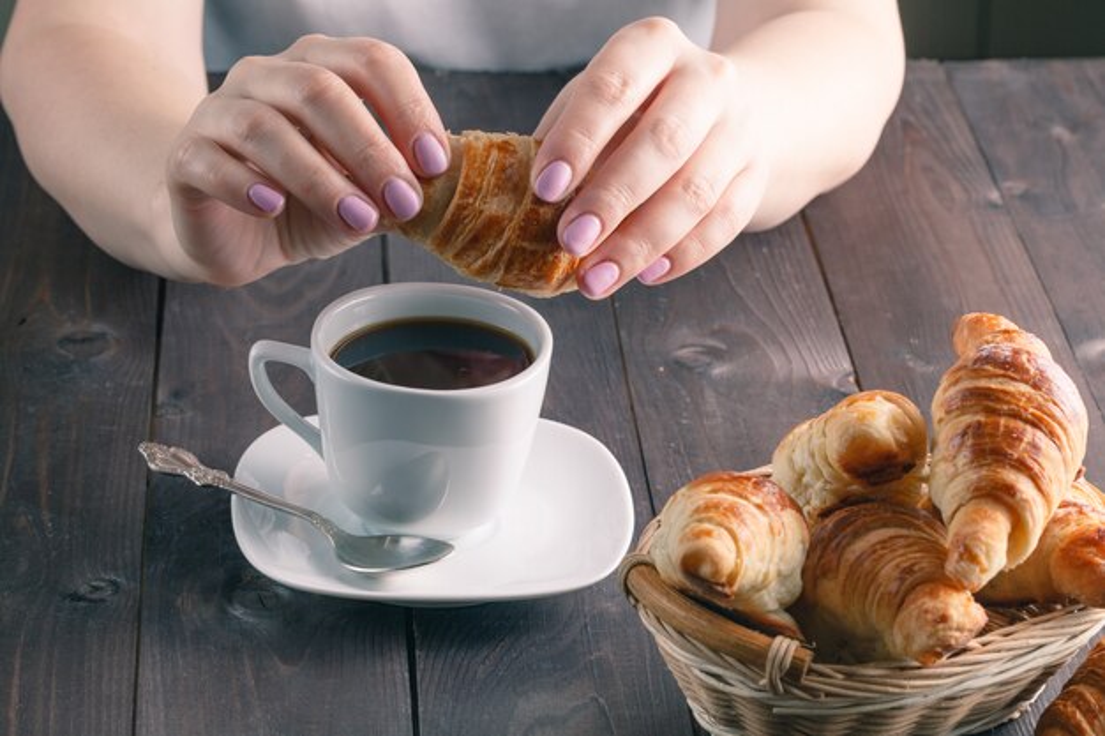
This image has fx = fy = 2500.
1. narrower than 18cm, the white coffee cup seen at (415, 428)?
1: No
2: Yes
2
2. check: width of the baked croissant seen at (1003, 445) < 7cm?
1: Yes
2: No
1
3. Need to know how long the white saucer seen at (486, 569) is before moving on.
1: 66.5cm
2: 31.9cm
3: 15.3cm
3
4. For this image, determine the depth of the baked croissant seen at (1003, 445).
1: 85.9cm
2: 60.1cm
1
